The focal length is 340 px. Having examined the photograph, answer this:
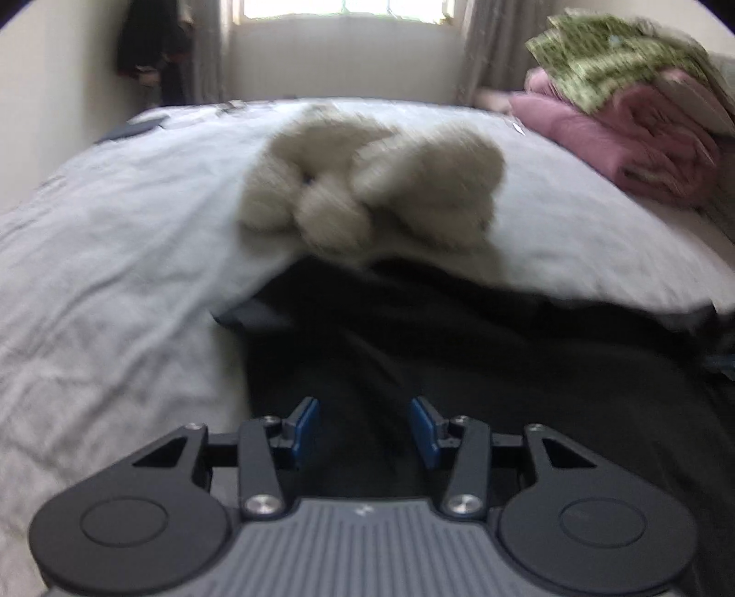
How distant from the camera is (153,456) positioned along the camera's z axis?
0.078 m

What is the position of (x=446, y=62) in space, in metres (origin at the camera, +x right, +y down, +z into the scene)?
(0.519, -1.642, 1.656)

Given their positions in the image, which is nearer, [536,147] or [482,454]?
[482,454]

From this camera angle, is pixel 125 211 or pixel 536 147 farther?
pixel 536 147

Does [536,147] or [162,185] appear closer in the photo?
[162,185]

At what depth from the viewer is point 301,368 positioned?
20.7cm

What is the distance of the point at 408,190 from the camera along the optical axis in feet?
0.922

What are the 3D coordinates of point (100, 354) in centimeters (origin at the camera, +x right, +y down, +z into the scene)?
(-19.8, 2.4, 20.2)

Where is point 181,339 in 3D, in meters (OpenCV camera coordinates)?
(-0.130, 0.012, 0.220)

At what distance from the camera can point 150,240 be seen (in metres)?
0.317

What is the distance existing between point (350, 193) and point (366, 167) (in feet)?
0.094

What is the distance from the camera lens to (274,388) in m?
0.197

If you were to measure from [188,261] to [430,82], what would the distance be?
215.8 cm

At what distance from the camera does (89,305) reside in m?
0.239

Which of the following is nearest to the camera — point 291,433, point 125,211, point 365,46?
point 291,433

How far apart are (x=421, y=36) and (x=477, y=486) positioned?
2.377 m

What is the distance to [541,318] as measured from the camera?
23.7 centimetres

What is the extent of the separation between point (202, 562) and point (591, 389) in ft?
0.808

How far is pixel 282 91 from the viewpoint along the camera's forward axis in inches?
70.93

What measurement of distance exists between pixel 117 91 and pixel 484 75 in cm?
229.4

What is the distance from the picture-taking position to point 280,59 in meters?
1.647

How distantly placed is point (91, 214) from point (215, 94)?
6.177 feet

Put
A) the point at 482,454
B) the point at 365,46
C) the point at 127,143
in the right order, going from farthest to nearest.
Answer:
the point at 365,46, the point at 127,143, the point at 482,454
